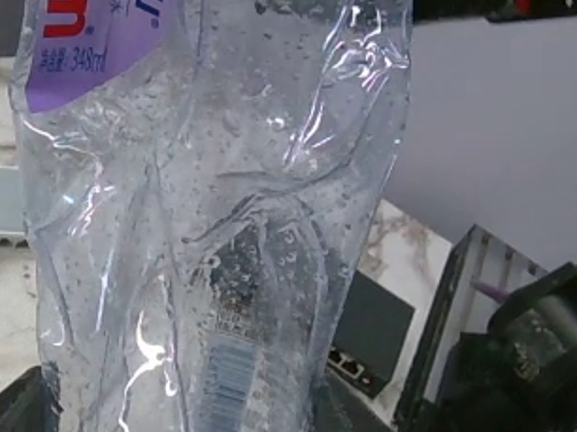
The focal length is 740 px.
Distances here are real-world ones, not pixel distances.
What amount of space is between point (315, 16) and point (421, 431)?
1.468 feet

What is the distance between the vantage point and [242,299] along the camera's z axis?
13.7 cm

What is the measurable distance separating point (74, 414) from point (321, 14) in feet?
0.28

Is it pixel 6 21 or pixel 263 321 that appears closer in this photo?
pixel 263 321

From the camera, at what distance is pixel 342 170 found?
13.3cm

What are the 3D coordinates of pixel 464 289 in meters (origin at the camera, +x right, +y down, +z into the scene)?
(0.167, 0.071, 0.720)

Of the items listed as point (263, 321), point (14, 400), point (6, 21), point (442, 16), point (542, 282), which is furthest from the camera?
point (6, 21)

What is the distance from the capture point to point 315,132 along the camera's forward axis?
0.13 m

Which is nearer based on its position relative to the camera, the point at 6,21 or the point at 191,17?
the point at 191,17

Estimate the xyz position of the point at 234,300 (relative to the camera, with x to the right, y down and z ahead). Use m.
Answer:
(-0.010, 0.016, 0.137)

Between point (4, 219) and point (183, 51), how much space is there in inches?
14.66

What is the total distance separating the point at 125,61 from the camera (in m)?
0.13

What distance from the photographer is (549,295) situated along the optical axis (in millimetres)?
480

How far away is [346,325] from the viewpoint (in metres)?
0.55

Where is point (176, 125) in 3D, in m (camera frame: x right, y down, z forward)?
(-0.020, -0.016, 0.134)

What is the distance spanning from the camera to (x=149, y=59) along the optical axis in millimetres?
132

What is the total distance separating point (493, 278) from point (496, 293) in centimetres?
3.4

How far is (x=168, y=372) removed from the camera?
0.445ft

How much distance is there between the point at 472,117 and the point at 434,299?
198mm

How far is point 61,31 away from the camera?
0.12 m

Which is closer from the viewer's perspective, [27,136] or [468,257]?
[27,136]

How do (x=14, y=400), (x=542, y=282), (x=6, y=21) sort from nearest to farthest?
(x=14, y=400)
(x=542, y=282)
(x=6, y=21)
